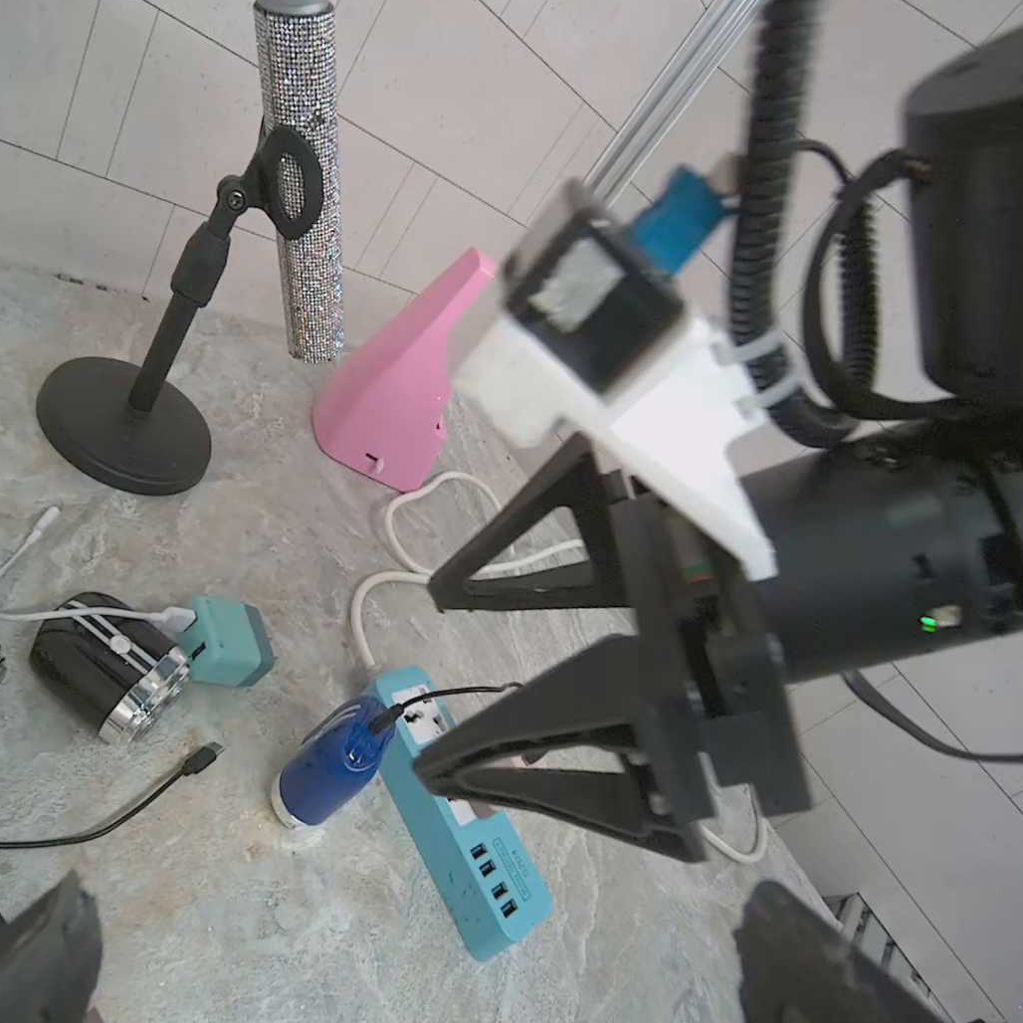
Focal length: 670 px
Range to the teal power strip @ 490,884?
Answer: 38.2 centimeters
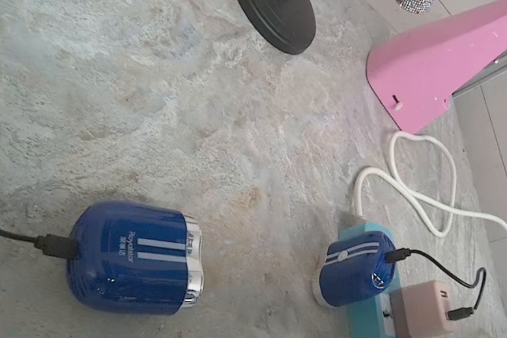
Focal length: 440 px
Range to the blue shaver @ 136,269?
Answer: 22.4 centimeters
